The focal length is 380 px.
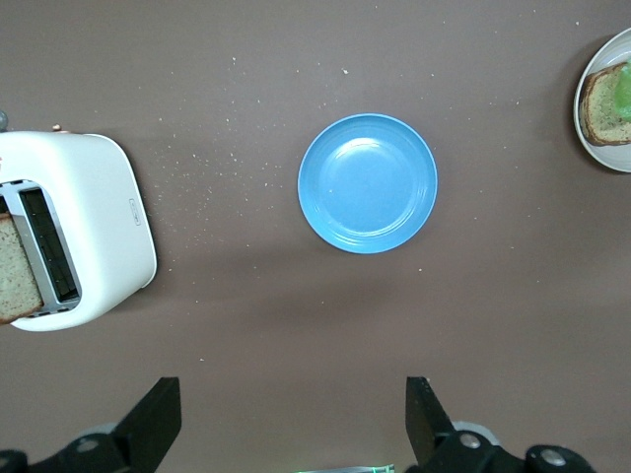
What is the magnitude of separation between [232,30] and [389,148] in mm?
270

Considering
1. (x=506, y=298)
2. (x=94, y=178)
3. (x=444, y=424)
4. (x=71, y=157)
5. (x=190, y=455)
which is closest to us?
(x=444, y=424)

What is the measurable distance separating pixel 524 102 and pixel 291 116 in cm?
33.4

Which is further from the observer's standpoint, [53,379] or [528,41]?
[53,379]

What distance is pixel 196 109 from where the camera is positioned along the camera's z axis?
1.762 feet

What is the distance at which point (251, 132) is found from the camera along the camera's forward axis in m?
0.545

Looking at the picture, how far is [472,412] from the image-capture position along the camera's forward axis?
649 mm

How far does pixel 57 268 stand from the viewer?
0.427 metres

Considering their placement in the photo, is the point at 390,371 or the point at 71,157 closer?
the point at 71,157

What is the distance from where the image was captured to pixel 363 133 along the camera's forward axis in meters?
0.536

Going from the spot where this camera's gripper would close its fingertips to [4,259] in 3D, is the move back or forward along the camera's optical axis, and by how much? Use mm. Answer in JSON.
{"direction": "forward", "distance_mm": 228}

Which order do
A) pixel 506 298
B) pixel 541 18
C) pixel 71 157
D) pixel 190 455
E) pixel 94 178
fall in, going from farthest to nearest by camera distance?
pixel 190 455 → pixel 506 298 → pixel 541 18 → pixel 94 178 → pixel 71 157

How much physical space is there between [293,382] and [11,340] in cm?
45.6

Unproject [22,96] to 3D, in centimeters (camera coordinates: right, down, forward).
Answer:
(-41.3, -20.2, 52.8)

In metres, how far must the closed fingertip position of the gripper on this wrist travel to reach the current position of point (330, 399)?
0.518

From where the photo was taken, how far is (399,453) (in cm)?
66.4

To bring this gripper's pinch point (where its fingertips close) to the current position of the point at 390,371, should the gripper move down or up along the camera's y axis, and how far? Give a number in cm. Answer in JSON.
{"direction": "down", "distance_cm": 15.5}

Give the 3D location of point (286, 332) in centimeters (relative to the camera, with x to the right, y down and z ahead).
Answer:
(-5.2, 14.7, 61.2)

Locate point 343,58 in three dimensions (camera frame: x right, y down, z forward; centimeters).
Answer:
(3.4, -25.2, 52.7)

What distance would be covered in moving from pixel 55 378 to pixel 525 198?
31.49 inches

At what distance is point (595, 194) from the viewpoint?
1.883 ft

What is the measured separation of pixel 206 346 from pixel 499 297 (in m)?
0.476

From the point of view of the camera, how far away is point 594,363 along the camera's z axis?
63.3 cm

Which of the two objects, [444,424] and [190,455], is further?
[190,455]

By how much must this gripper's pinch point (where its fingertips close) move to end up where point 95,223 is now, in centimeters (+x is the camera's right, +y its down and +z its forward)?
(-24.2, -8.2, 26.4)

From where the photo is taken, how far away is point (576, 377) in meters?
0.638

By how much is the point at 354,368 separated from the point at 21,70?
0.653m
